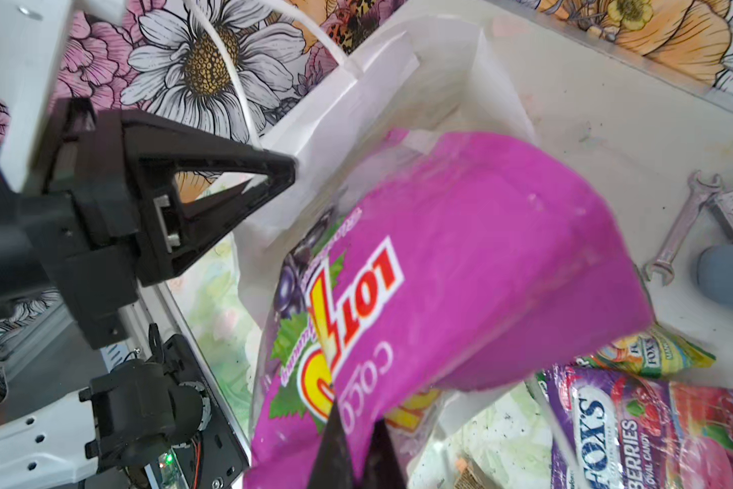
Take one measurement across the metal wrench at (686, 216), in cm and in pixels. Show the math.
Real span ≈ 13.2 cm
Opposite edges: (656, 273), (708, 177)
Span in the image = √((708 − 656)² + (273 − 177)²) = 109 px
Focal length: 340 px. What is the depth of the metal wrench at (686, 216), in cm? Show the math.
Depth = focal length × real span / span in the image = 340 × 13.2 / 109 = 41.2 cm
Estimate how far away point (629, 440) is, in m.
0.304
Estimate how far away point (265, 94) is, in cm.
61.3
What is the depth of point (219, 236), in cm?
17.7
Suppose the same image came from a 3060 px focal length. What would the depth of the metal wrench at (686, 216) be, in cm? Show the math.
Depth = focal length × real span / span in the image = 3060 × 13.2 / 109 = 370.6 cm
